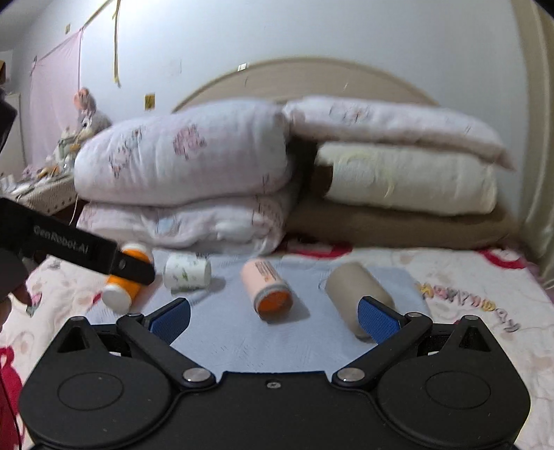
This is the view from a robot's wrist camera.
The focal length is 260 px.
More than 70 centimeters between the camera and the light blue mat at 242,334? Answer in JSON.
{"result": false}
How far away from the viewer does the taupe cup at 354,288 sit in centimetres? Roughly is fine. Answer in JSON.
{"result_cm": 36}
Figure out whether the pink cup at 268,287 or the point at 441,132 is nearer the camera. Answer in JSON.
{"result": "pink cup at 268,287"}
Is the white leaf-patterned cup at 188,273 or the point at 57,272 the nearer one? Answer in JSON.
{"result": "white leaf-patterned cup at 188,273"}
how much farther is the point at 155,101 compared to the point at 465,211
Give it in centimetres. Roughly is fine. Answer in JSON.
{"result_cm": 63}
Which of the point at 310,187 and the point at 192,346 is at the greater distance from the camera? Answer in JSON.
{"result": "point at 310,187"}
